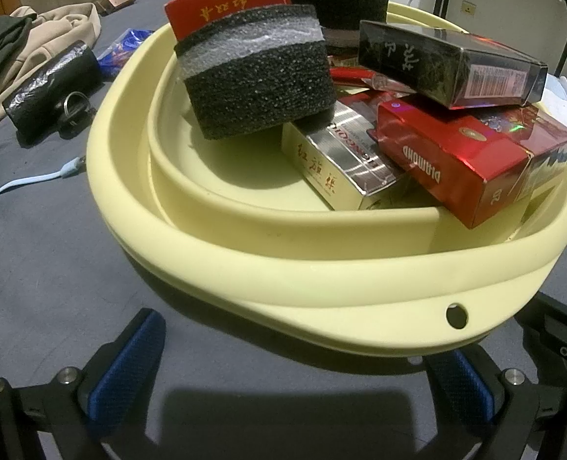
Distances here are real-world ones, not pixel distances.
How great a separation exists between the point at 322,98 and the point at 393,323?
9.0 cm

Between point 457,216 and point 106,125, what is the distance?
0.463 ft

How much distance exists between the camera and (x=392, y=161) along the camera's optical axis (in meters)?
0.12

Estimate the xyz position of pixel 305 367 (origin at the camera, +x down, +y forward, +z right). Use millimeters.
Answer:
(50, 102, 8)

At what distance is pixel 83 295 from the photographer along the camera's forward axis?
0.11m

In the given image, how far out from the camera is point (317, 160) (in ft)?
0.41

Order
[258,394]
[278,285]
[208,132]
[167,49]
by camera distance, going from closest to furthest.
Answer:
[278,285], [258,394], [208,132], [167,49]

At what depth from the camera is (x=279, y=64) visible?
0.10m

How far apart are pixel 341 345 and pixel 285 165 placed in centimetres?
9.7

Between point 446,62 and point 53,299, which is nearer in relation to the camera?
point 446,62

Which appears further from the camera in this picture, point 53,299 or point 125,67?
point 125,67

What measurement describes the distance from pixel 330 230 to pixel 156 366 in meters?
0.08

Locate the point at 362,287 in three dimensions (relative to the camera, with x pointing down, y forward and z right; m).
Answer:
(0.014, 0.073, 0.020)

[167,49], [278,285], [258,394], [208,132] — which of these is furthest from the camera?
[167,49]

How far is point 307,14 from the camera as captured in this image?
0.10 metres

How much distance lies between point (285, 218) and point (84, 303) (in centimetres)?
9.7

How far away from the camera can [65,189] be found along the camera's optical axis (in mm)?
139

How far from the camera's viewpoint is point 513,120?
0.317 feet

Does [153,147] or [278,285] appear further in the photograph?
[153,147]

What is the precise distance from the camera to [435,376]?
97mm

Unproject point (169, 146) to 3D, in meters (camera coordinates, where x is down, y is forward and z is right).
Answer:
(-0.040, 0.136, -0.055)

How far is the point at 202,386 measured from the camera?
0.10 meters

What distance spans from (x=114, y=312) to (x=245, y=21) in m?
0.13
